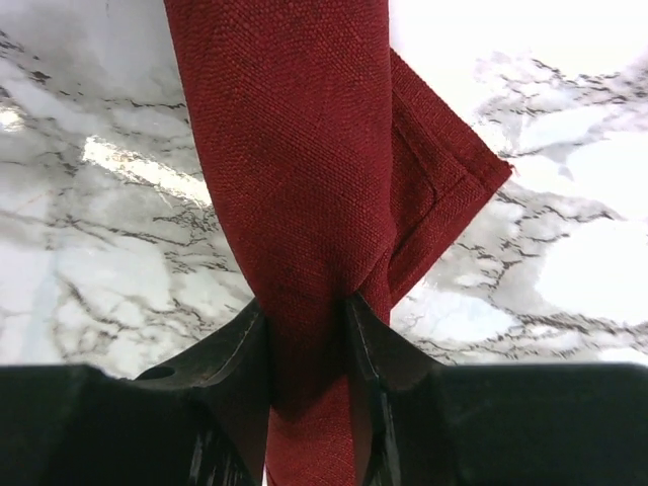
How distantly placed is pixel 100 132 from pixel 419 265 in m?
0.12

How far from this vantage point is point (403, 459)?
5.0cm

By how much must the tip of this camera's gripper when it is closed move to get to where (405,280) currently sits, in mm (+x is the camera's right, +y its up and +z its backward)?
(36, 6, -4)

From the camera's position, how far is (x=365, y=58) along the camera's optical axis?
11.3cm

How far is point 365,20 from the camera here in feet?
0.36

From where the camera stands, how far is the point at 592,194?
0.481ft

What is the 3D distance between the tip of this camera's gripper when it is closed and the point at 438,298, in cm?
5.3

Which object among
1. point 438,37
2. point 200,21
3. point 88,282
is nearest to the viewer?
point 200,21

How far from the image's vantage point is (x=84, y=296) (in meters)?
0.15

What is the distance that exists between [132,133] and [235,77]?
1.93 inches

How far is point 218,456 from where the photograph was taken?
6.5 centimetres

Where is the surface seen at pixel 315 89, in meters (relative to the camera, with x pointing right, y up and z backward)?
(-0.003, 0.043, -0.109)

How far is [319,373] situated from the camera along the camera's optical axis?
0.450ft

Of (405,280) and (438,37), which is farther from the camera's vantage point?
(405,280)

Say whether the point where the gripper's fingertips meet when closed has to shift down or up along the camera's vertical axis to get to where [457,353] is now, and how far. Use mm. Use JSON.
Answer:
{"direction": "down", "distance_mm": 28}

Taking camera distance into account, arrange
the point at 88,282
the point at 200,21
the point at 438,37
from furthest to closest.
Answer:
the point at 88,282 → the point at 438,37 → the point at 200,21

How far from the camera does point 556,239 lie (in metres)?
0.15

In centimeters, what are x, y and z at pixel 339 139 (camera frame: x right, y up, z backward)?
(0.4, 3.1, -11.6)

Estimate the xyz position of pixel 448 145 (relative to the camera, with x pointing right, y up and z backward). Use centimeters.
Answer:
(4.1, 3.4, -13.5)

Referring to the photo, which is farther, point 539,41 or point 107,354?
point 107,354

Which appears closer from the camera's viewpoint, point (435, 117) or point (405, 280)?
point (435, 117)

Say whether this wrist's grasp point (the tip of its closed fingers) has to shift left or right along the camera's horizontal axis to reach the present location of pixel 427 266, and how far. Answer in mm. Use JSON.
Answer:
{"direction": "right", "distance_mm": 45}

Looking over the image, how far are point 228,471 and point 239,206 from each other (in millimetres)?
69

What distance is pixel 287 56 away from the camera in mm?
104

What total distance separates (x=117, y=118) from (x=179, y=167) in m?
0.02

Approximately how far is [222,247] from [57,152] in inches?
2.48

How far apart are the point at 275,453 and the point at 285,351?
0.04 metres
